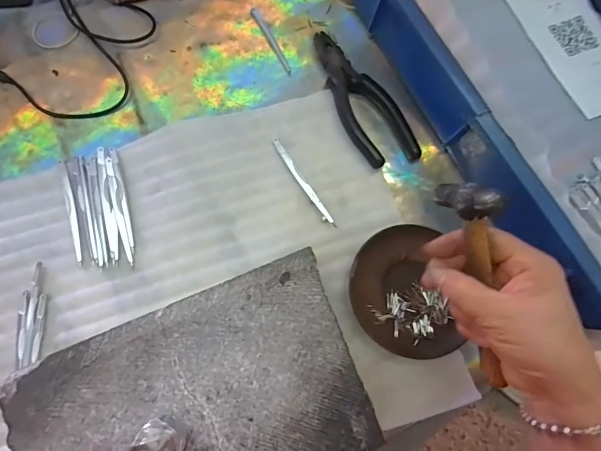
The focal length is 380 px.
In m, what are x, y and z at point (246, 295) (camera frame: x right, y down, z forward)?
(-0.042, 0.054, 0.289)

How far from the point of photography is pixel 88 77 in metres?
0.376

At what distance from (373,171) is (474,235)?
0.135m

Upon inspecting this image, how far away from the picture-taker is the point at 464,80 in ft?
1.096

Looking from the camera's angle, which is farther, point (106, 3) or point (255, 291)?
point (106, 3)

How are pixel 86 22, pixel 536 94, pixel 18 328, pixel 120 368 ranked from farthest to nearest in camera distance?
pixel 536 94 > pixel 86 22 > pixel 18 328 > pixel 120 368

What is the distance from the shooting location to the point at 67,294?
1.057ft

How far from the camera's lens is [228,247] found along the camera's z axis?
35.3 cm

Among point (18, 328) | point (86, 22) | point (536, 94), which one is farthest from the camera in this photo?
point (536, 94)

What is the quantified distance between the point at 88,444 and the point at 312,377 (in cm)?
16.5

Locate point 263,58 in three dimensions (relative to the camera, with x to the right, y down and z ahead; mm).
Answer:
(-41, -182, 409)

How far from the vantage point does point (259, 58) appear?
40.8 cm

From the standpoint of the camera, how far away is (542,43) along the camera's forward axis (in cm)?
45.2

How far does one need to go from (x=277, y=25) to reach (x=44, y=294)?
1.194 feet

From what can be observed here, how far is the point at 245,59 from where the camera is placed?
40.6 cm

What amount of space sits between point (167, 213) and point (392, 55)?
294 millimetres

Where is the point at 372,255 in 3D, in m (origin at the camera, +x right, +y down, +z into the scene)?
(0.066, 0.028, 0.359)

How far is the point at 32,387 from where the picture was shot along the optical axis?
0.255 metres

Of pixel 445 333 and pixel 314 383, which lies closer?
pixel 314 383

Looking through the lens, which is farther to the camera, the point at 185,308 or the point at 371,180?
the point at 371,180

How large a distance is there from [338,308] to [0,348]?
11.82 inches

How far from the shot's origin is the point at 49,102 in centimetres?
36.4

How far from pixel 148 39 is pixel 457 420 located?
3.124 feet
